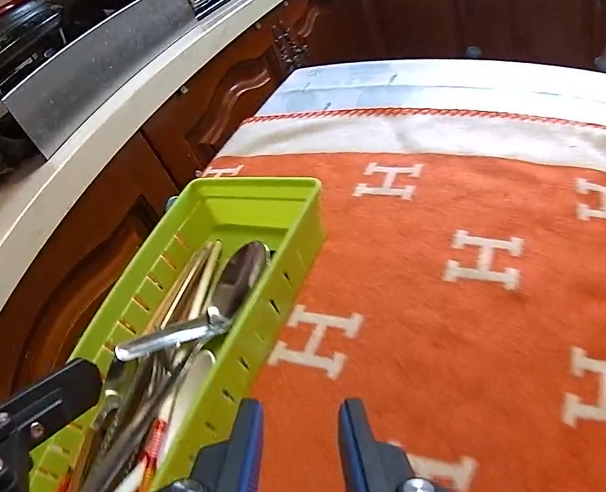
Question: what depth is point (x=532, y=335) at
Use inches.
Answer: Depth: 8.0 in.

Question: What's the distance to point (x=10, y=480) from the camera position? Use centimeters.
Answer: I'd estimate 6.8 cm.

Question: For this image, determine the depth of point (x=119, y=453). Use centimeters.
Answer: Around 21.0 cm.

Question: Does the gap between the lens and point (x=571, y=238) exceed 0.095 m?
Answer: Yes

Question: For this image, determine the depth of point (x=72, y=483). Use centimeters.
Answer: 21.1 cm, roughly.

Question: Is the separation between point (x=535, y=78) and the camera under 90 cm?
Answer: Yes

